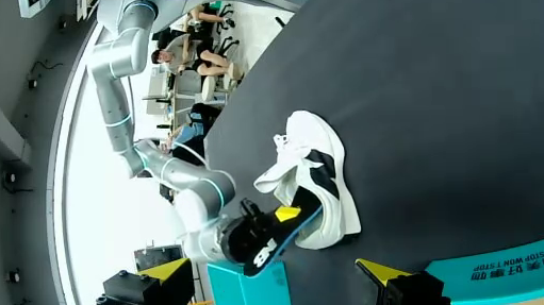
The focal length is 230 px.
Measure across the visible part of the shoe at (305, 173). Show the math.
Physical size ≈ 24.1 cm
Opposite edges: (278, 136), (349, 234)
Size in the image = √((349 - 278)² + (234 - 136)²) = 121 px
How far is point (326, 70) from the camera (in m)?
0.444
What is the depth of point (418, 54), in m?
0.264
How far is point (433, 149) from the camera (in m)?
0.269
